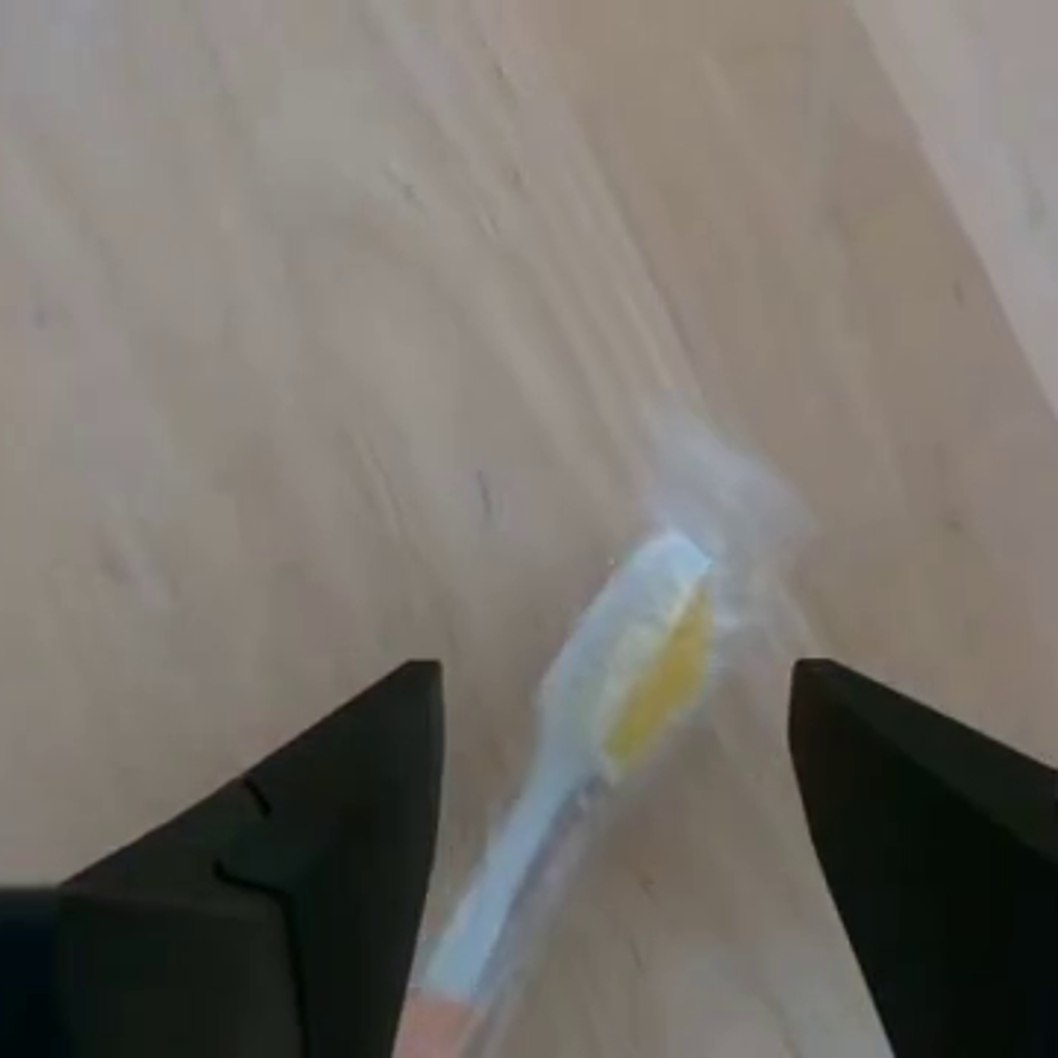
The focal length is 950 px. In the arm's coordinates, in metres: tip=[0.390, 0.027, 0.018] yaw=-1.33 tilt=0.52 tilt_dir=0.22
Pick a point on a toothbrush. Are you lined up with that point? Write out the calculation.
Toothbrush: pixel (621, 689)
Spot straight below the gripper: (600, 690)
Offset right in the picture: about 0.003 m
Offset up in the picture: about 0.000 m
Picture right, in the arm's axes = (cos(yaw), sin(yaw)) = (cos(-1.33), sin(-1.33)) = (0.238, -0.971)
Picture up, in the arm's axes = (-sin(yaw), cos(yaw)) = (0.971, 0.238)
Move = offset right * picture right + offset up * picture up = 0.003 * (0.238, -0.971) + 0.000 * (0.971, 0.238) = (0.001, -0.003) m
Goal = tip + move = (0.390, 0.027) + (0.001, -0.003) = (0.391, 0.024) m
Distance to move = sqrt(0.001^2 + (-0.003)^2) = 0.003 m
Lined up (within 0.02 m)? 0.003 < 0.02, so yes
